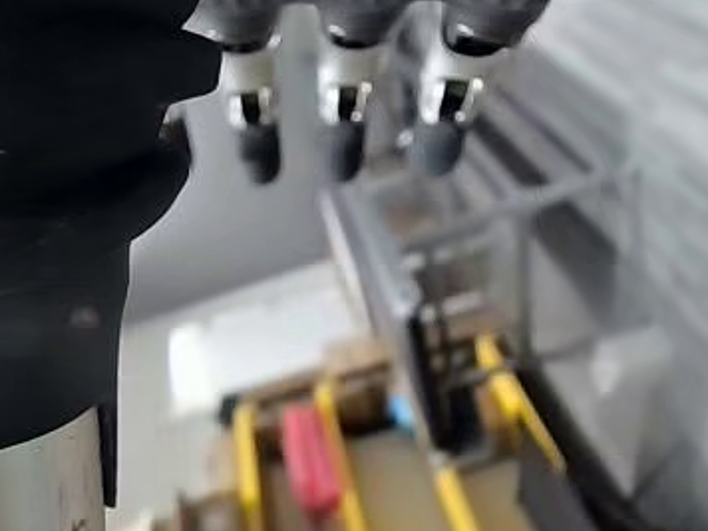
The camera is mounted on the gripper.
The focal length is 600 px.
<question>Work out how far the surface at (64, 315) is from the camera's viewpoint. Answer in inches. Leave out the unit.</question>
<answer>2.2</answer>
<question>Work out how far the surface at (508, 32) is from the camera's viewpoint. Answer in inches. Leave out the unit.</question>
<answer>4.3</answer>
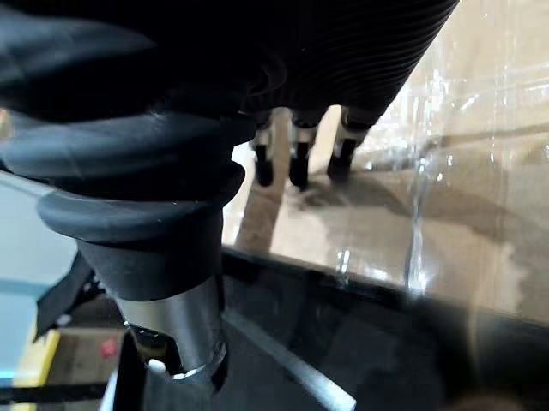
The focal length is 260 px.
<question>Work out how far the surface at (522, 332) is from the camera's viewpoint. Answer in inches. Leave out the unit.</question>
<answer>3.5</answer>
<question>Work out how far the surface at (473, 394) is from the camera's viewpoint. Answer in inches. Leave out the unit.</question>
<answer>3.6</answer>
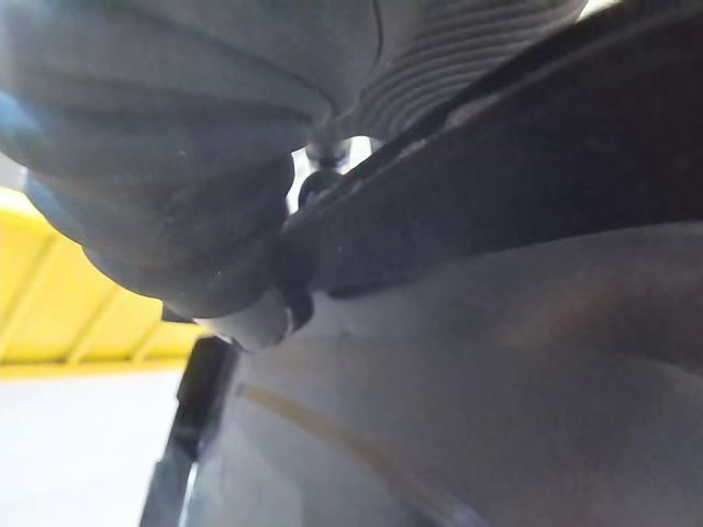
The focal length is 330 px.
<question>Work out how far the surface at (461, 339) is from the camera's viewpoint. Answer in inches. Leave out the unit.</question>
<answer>3.0</answer>
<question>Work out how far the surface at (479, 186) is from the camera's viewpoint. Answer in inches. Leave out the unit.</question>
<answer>2.5</answer>
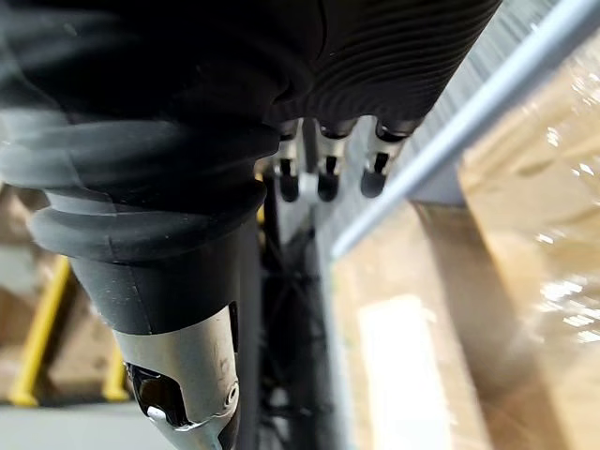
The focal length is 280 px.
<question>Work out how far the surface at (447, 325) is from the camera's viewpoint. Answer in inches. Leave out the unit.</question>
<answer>7.4</answer>
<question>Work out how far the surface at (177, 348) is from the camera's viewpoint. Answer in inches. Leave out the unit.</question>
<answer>2.6</answer>
